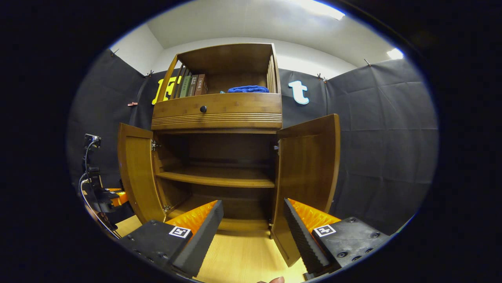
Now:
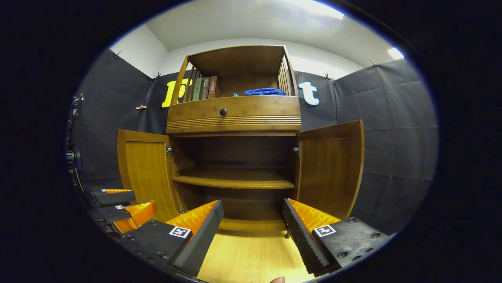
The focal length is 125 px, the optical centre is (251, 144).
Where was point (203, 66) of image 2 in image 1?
[192, 64]
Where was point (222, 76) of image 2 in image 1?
[211, 74]
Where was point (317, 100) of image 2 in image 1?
[306, 100]
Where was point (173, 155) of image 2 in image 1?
[157, 151]
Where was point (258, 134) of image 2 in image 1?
[236, 131]
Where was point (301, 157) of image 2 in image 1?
[280, 156]
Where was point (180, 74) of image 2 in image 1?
[168, 72]
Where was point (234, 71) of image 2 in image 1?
[223, 69]
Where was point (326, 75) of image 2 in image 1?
[318, 75]
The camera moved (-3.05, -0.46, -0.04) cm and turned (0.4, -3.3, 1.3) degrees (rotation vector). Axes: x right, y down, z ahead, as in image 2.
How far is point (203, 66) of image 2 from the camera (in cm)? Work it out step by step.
Match in image 1: (192, 64)
Lens distortion: too large to triangulate
Depth by eye: about 36.0 cm
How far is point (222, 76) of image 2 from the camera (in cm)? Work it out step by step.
Match in image 1: (211, 74)
Lens distortion: too large to triangulate
Depth by eye: about 46.1 cm
